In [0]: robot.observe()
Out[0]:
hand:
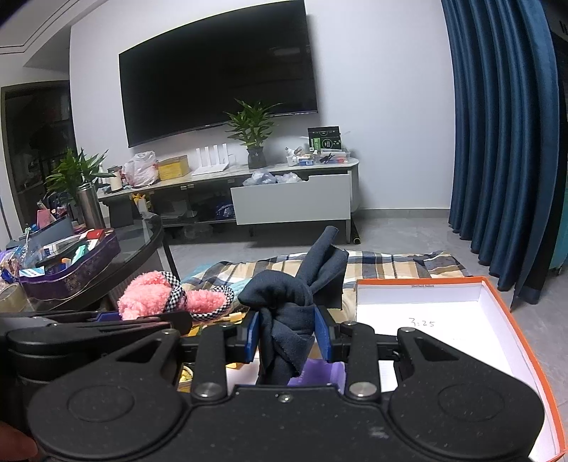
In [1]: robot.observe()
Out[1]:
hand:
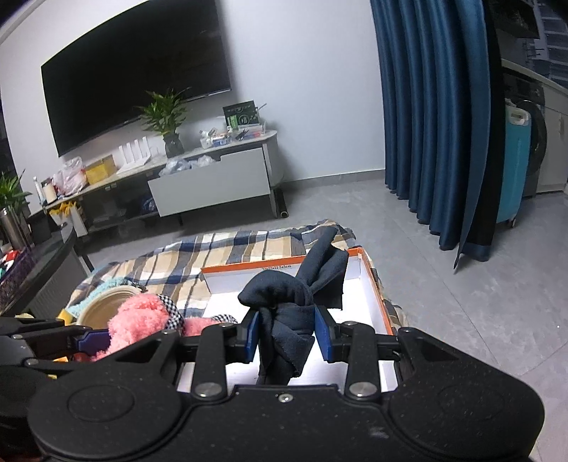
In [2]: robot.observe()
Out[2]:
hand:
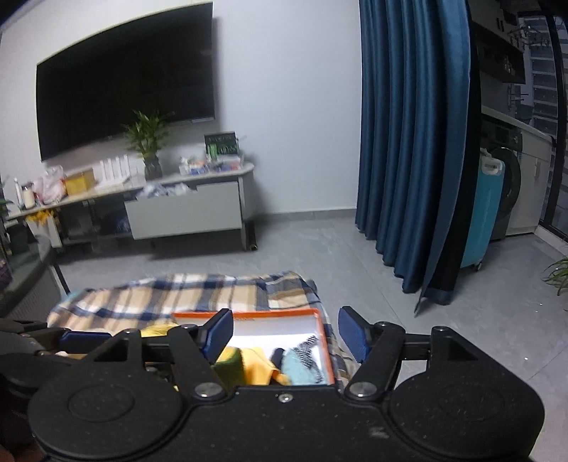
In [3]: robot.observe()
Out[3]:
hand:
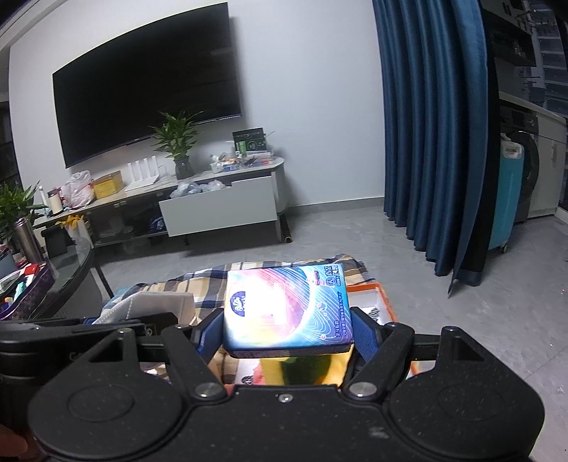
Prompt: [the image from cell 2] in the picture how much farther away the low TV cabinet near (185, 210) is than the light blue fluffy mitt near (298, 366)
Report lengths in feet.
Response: 3.0

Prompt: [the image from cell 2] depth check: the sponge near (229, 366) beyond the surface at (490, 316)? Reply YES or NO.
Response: NO

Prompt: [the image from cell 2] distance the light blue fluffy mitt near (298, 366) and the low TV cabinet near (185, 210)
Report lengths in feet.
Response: 3.6

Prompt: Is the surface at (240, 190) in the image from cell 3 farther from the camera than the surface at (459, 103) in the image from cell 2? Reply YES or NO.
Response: YES

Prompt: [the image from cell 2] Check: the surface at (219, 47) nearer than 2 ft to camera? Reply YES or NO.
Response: NO

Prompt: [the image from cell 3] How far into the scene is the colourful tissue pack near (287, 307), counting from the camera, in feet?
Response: 0.4

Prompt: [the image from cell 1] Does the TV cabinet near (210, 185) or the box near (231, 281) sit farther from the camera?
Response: TV cabinet

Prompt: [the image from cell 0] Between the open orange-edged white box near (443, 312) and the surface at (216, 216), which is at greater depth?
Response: surface at (216, 216)

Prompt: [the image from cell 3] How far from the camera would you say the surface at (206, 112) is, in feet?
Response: 4.6

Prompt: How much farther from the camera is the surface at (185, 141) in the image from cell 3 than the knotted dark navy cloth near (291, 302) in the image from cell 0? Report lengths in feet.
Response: 3.9

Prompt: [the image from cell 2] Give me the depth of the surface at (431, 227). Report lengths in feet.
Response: 3.1

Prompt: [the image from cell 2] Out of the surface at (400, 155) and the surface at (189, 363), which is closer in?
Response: surface at (189, 363)

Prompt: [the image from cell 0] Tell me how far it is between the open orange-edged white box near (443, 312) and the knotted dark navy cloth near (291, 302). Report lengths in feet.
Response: 1.1

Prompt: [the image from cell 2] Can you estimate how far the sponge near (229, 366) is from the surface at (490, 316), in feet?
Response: 3.9

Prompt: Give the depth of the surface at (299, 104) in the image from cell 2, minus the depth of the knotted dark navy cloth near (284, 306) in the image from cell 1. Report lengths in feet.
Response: 4.3

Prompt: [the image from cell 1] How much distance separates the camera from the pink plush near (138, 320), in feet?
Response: 0.5

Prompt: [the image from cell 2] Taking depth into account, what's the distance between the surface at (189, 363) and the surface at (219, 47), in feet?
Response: 5.8

